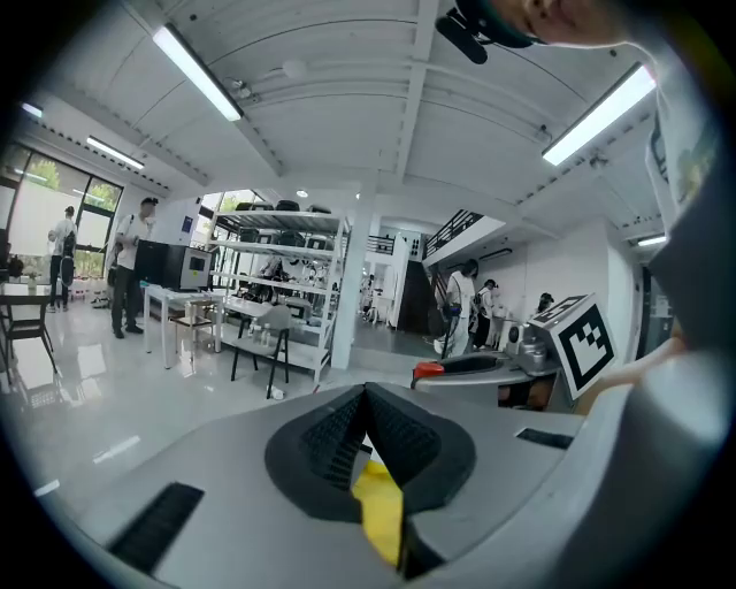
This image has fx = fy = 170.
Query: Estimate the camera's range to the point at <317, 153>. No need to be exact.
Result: approximately 2.0 m
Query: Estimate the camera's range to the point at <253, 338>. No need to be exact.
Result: approximately 1.4 m
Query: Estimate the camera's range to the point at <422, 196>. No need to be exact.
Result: approximately 2.3 m
